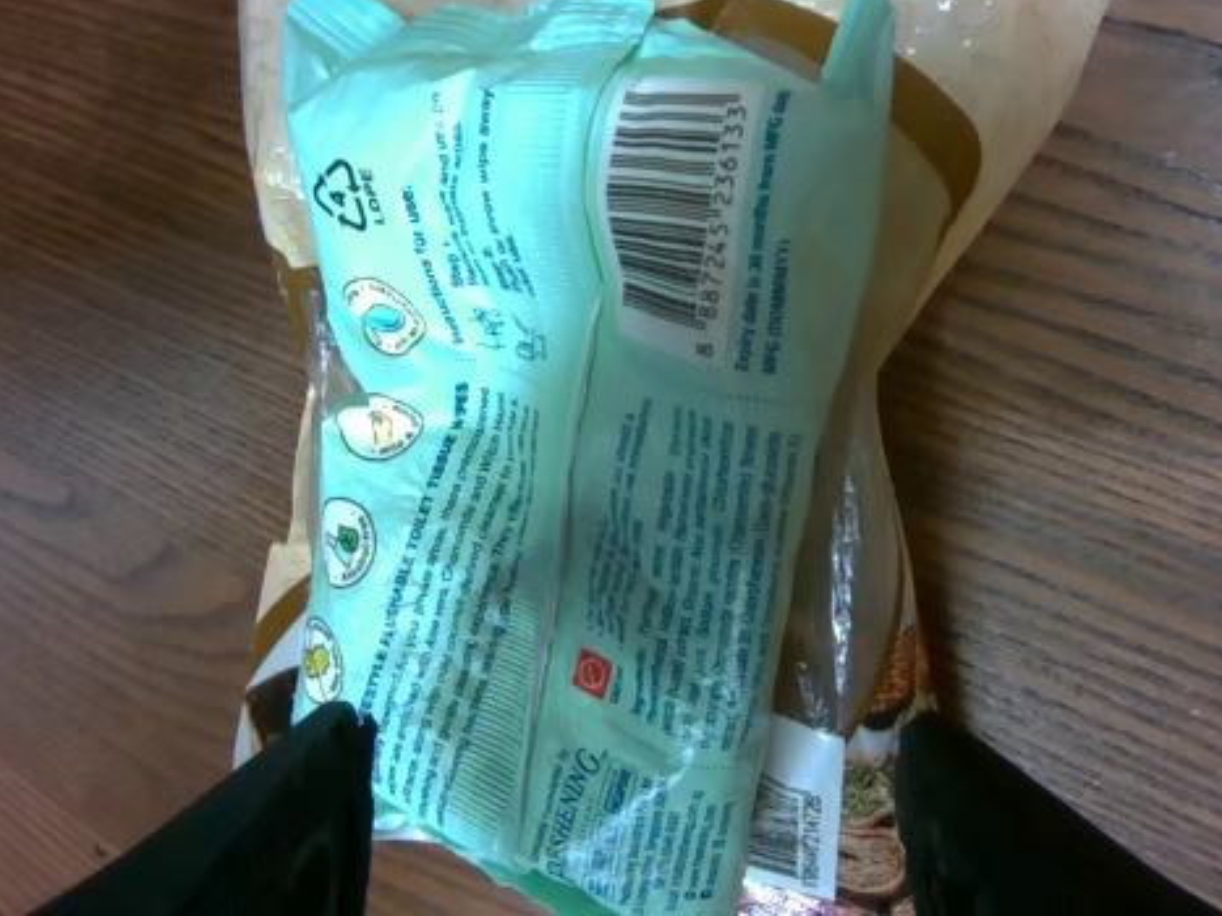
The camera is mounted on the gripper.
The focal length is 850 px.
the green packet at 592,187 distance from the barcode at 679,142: 0.011m.
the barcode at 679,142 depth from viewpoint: 0.086m.
